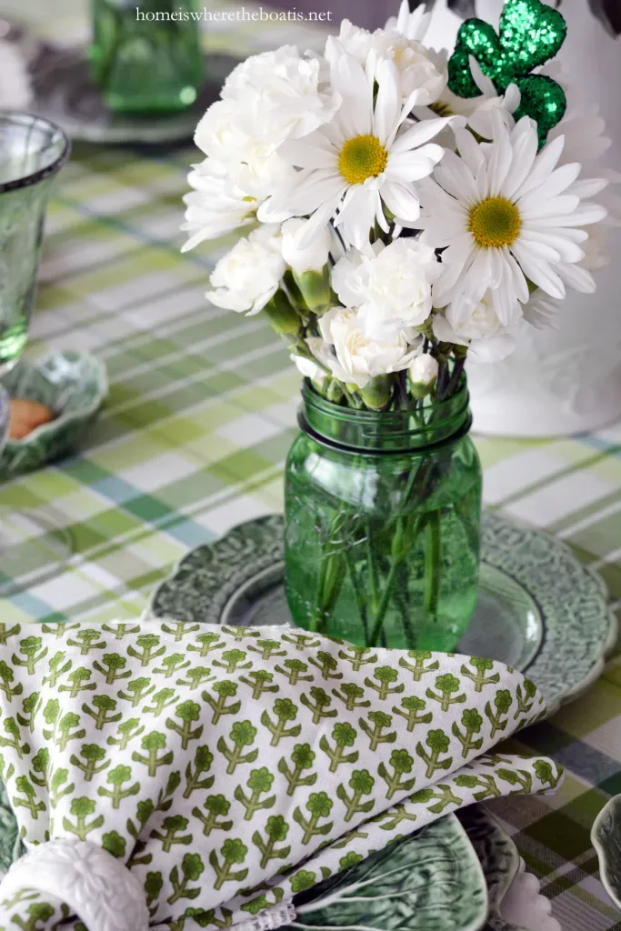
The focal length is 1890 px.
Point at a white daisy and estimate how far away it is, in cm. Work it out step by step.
Pixel: (505, 219)
Endpoints: (465, 317), (531, 120)
Span in the image = sqrt((531 - 465)^2 + (317 - 120)^2) = 208 px
True span ≈ 8.2 cm
Depth = focal length * true span / span in the image = 1890 * 8.2 / 208 = 74.5 cm
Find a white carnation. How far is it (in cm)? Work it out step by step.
Pixel: (282, 93)
Endpoints: (232, 71), (333, 115)
Span in the image = sqrt((333 - 232)^2 + (115 - 71)^2) = 110 px
True span ≈ 4.3 cm
Depth = focal length * true span / span in the image = 1890 * 4.3 / 110 = 73.9 cm
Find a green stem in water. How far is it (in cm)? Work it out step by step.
Pixel: (432, 565)
Endpoints: (433, 619), (435, 510)
Span in the image = sqrt((435 - 433)^2 + (619 - 510)^2) = 109 px
True span ≈ 4.8 cm
Depth = focal length * true span / span in the image = 1890 * 4.8 / 109 = 83.2 cm
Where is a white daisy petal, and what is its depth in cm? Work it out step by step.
Pixel: (555, 244)
Endpoints: (522, 231), (584, 256)
Span in the image = sqrt((584 - 522)^2 + (256 - 231)^2) = 67 px
True span ≈ 2.6 cm
Depth = focal length * true span / span in the image = 1890 * 2.6 / 67 = 73.3 cm
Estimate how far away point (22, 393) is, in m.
1.118
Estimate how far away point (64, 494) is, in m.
1.059
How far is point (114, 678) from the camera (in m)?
0.749
